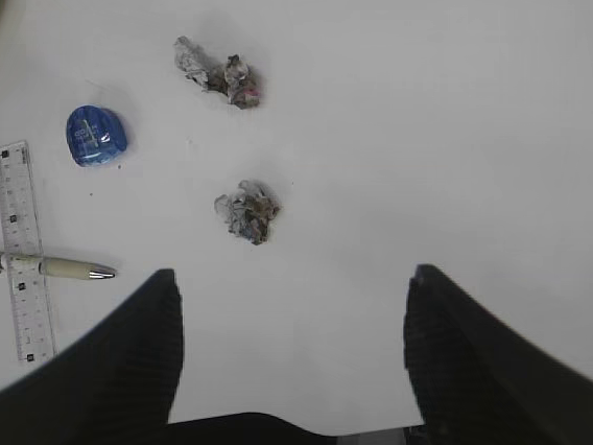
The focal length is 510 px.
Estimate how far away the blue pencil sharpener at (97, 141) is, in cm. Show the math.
Actual size ≈ 4.3 cm
Endpoints: (85, 105), (105, 163)
Size in pixels = √((105 - 85)² + (163 - 105)²) = 61 px
Distance = focal length · actual size / size in pixels = 510 · 4.3 / 61 = 36.0 cm
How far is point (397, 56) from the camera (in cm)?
34.3
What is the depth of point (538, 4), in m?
0.33
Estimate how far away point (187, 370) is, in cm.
36.8
